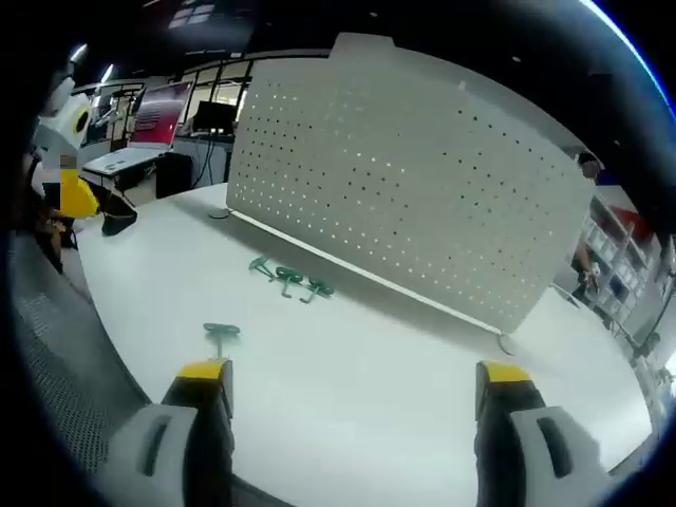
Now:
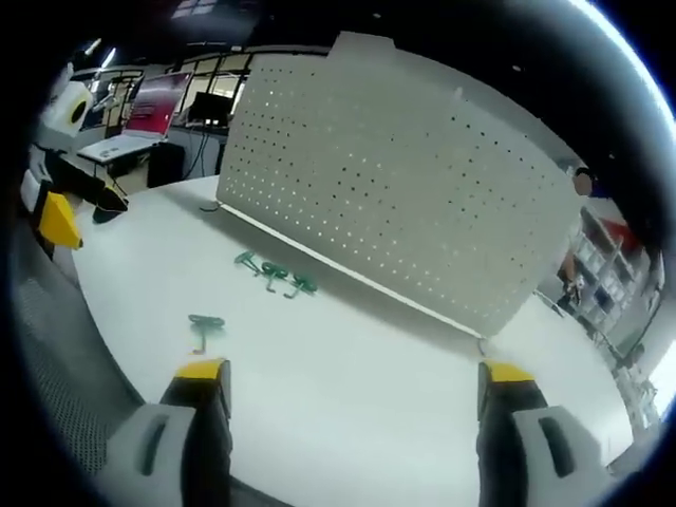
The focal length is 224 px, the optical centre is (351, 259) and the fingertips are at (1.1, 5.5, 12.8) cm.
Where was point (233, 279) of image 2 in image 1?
[248, 286]
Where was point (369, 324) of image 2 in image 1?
[387, 325]
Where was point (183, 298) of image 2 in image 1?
[196, 307]
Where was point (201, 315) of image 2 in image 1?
[216, 323]
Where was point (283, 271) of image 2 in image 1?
[298, 276]
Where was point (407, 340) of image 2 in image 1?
[426, 339]
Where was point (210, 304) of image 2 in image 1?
[224, 312]
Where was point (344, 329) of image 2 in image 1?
[363, 330]
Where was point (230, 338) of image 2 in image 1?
[246, 345]
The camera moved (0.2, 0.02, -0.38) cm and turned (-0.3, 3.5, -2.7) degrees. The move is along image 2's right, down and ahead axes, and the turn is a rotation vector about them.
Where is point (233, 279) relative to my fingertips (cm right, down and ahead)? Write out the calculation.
In image 1: (248, 286)
Lens distortion: small
Without the rotation = (248, 286) rotated by (0.3, -3.5, 2.7) degrees = (230, 280)
Shift in x = 230 - 233 = -3 px, too small to triangulate
Depth ≈ 29.7 cm
Right of the camera ≈ -17.4 cm
Down from the camera ≈ 2.9 cm
Offset = (right, down, depth) - fingertips = (-17.4, 2.9, 29.7) - (1.1, 5.5, 12.8) = (-18.5, -2.6, 16.9) cm
Is that point where the fingertips would close? no
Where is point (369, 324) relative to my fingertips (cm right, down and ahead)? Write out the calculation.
In image 1: (387, 325)
Lens distortion: small
Without the rotation = (387, 325) rotated by (0.3, -3.5, 2.7) degrees = (370, 325)
Shift in x = 370 - 369 = 1 px, too small to triangulate
Depth ≈ 33.1 cm
Right of the camera ≈ 2.7 cm
Down from the camera ≈ 10.0 cm
Offset = (right, down, depth) - fingertips = (2.7, 10.0, 33.1) - (1.1, 5.5, 12.8) = (1.6, 4.5, 20.3) cm
Is that point where the fingertips would close? no
